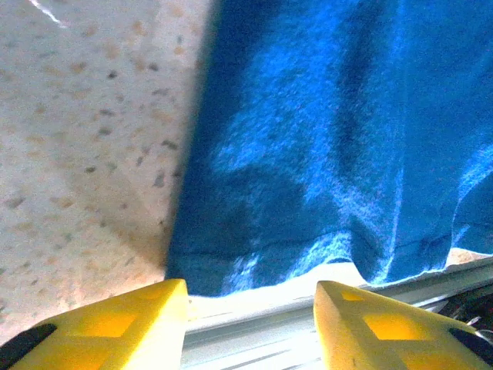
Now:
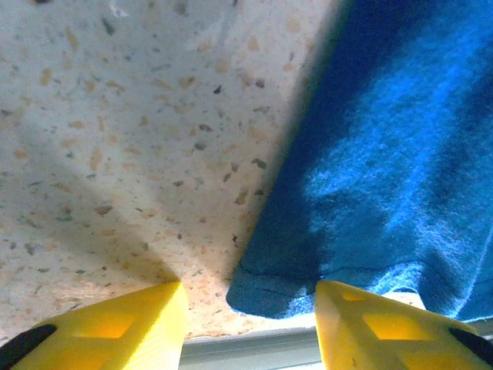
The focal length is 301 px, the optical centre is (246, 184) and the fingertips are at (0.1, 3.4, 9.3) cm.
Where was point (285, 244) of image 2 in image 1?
[209, 223]
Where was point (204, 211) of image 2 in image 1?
[123, 197]
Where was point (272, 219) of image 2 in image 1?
[193, 199]
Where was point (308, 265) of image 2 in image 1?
[236, 242]
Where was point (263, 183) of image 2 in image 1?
[179, 164]
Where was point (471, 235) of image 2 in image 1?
[377, 197]
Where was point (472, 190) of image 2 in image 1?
[367, 154]
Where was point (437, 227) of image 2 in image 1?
[350, 193]
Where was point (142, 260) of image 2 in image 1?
[68, 251]
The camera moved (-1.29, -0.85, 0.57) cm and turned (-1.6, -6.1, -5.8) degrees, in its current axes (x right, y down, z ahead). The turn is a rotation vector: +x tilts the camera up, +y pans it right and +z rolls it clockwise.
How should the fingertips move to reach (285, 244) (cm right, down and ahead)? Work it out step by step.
Same point in image 1: (209, 223)
Lens distortion: small
Without the rotation = (209, 223) rotated by (1.6, 6.1, 5.8) degrees = (238, 212)
Parallax in x = 238 − 285 = -47 px
Pixels from centre = 238 − 246 = -8 px
Depth = (focal length × move right − pixels from centre × move ahead) ÷ parallax = (301 × (-1.29) − (-8) × 0.57) ÷ (-47) = (-388.29 − (-4.56)) ÷ (-47) = -383.73 ÷ (-47) = 8.2 cm
Right of the camera = (x − centre x) × depth ÷ focal length = (285 − 246) × 8.2 ÷ 301 = 1.1 cm
Down from the camera = (y − centre y) × depth ÷ focal length = (244 − 184) × 8.2 ÷ 301 = 1.6 cm
Offset = (right, down, depth) − fingertips = (1.1, 1.6, 8.2) − (0.1, 3.4, 9.3) = (1.0, -1.8, -1.1) cm
Is that point where the fingertips would close? no
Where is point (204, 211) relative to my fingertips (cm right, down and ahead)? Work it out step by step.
Same point in image 1: (123, 197)
Lens distortion: small
Without the rotation = (123, 197) rotated by (1.6, 6.1, 5.8) degrees = (159, 178)
Parallax in x = 159 − 204 = -45 px
Pixels from centre = 159 − 246 = -87 px
Depth = (focal length × move right − pixels from centre × move ahead) ÷ parallax = (301 × (-1.29) − (-87) × 0.57) ÷ (-45) = (-388.29 − (-49.59)) ÷ (-45) = -338.7 ÷ (-45) = 7.5 cm
Right of the camera = (x − centre x) × depth ÷ focal length = (204 − 246) × 7.5 ÷ 301 = -1.0 cm
Down from the camera = (y − centre y) × depth ÷ focal length = (211 − 184) × 7.5 ÷ 301 = 0.7 cm
Offset = (right, down, depth) − fingertips = (-1.0, 0.7, 7.5) − (0.1, 3.4, 9.3) = (-1.1, -2.7, -1.8) cm
Is that point where the fingertips would close? no
